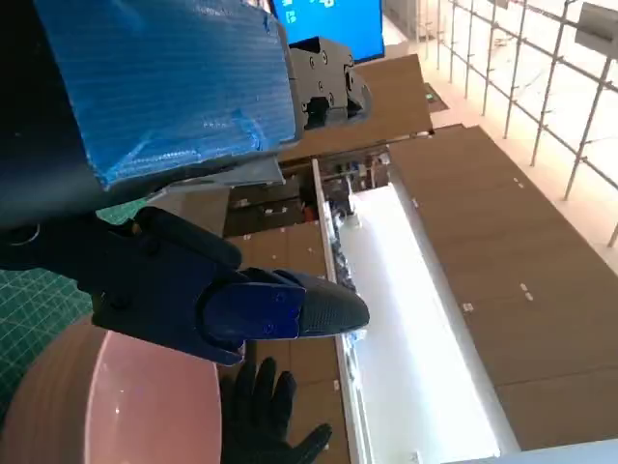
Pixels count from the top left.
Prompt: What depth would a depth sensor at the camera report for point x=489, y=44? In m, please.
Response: 3.94

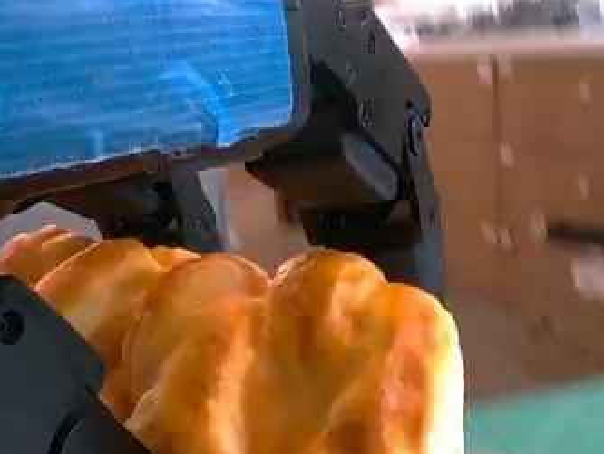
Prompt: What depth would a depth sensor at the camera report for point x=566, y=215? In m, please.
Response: 2.02

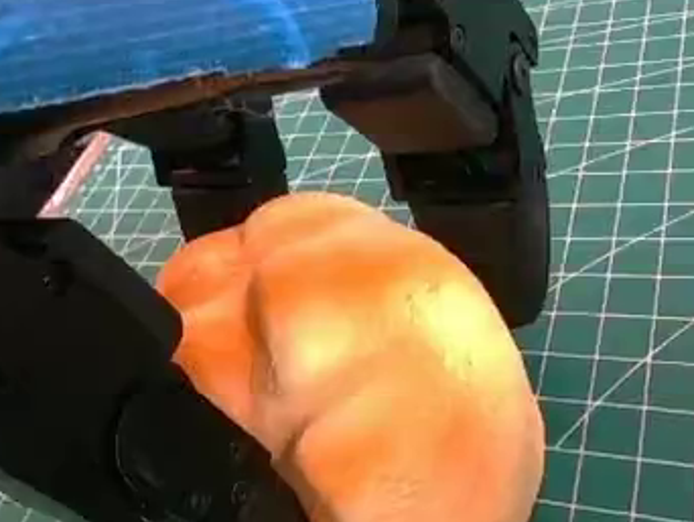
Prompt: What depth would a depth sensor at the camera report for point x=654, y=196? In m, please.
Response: 0.17

